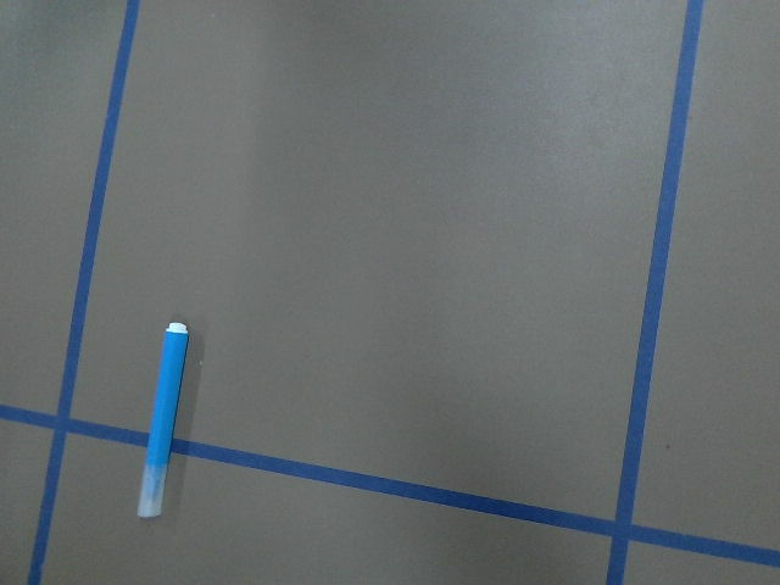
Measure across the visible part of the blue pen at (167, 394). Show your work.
True size: about 13.6 cm
Opposite edges: (148, 517), (178, 323)
Size in the image = sqrt((178 - 148)^2 + (517 - 323)^2) = 196 px
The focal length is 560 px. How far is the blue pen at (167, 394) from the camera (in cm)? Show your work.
Depth = focal length * true size / size in the image = 560 * 13.6 / 196 = 38.9 cm
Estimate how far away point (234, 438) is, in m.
0.393
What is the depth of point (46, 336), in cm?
41.5
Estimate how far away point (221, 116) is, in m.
0.411
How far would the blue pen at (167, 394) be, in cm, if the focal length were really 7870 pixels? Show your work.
Depth = focal length * true size / size in the image = 7870 * 13.6 / 196 = 546.1 cm
